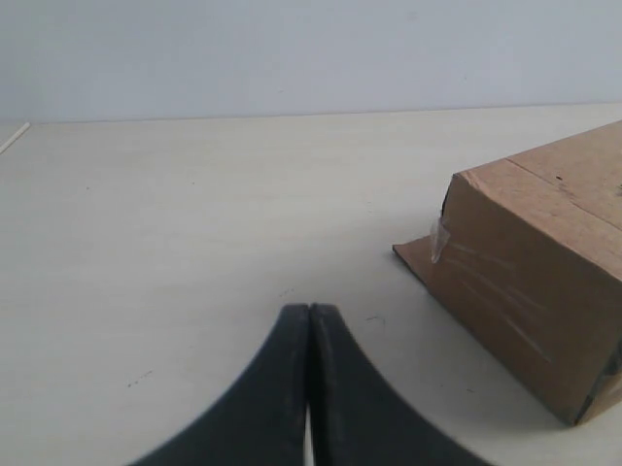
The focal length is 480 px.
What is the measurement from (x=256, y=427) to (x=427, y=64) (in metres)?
0.613

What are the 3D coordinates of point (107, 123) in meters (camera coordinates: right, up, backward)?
(-0.260, 0.113, -0.621)

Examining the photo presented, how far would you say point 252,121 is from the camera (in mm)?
622

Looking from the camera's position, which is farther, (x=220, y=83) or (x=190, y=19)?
(x=220, y=83)

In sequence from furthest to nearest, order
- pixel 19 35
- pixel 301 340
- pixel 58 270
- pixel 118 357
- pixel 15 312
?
pixel 19 35 > pixel 58 270 > pixel 15 312 > pixel 118 357 > pixel 301 340

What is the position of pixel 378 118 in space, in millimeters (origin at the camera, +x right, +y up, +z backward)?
(90, 121, -625)

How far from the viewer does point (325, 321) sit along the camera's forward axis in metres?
0.104

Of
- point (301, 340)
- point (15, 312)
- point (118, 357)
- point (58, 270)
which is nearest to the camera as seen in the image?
point (301, 340)

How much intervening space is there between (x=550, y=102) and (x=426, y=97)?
0.180 metres

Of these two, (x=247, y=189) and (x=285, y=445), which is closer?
(x=285, y=445)

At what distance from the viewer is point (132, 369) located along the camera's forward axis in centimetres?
30.9

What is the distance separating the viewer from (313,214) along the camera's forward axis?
0.448 m

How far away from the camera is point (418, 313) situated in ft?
1.126

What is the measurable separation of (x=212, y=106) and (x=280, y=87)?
92 mm

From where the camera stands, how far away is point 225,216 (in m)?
0.447

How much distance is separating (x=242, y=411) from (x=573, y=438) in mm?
269

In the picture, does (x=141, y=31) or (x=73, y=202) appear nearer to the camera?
(x=73, y=202)

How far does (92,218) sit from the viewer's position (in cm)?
44.8

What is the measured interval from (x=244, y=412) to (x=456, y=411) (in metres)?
0.247

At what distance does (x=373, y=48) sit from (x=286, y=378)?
56.8 cm

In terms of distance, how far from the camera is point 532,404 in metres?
0.285

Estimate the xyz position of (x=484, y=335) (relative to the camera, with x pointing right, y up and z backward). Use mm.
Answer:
(115, -82, -316)

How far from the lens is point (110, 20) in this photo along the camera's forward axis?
544mm
